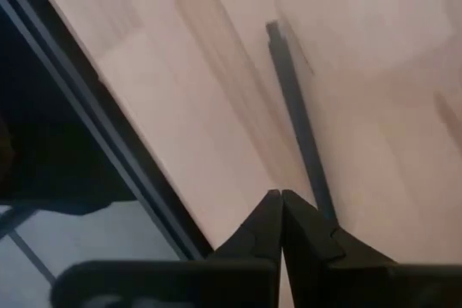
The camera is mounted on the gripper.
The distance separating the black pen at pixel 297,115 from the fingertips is 6.6cm.
